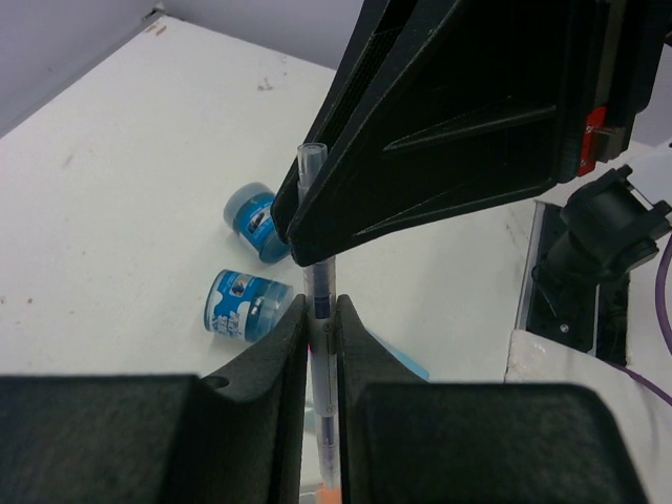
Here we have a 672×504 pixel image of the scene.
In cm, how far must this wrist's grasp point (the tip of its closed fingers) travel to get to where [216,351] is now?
30.1

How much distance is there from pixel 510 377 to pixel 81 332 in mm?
444

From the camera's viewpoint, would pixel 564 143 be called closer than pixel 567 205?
Yes

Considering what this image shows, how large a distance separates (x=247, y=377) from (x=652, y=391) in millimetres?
504

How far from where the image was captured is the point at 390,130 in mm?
103

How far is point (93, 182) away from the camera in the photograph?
1.689 feet

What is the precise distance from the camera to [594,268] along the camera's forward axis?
0.42m

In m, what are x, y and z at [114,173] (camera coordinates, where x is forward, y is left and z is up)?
(0.525, 0.294, 0.105)

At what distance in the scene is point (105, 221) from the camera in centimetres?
48.5

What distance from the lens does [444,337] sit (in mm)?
445

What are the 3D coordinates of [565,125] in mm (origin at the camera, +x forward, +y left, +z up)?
(109, -60, 35)

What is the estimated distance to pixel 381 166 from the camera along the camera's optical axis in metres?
0.11

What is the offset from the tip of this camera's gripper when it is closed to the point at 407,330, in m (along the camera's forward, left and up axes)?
(0.297, -0.079, -0.057)

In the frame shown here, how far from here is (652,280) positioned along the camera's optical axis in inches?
19.94

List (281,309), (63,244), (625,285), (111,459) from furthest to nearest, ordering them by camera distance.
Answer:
1. (625,285)
2. (63,244)
3. (281,309)
4. (111,459)

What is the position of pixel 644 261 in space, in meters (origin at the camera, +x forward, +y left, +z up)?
(0.387, -0.288, -0.007)

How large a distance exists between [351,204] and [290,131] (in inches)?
20.48

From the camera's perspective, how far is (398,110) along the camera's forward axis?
0.332ft

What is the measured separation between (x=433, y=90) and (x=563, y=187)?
0.56 metres

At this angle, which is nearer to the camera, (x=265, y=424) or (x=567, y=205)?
(x=265, y=424)

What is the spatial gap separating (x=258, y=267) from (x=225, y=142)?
21.2 centimetres

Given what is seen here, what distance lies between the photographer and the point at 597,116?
11.0 centimetres

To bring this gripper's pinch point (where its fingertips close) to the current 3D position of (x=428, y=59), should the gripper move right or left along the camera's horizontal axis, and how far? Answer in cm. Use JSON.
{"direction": "right", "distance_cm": 2.8}

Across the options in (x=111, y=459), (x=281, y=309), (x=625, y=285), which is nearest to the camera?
(x=111, y=459)

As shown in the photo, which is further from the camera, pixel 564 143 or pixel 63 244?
pixel 63 244

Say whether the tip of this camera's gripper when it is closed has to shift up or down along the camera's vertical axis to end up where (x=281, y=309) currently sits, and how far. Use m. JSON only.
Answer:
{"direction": "down", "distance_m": 0.027}

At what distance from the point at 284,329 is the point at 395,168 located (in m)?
0.05
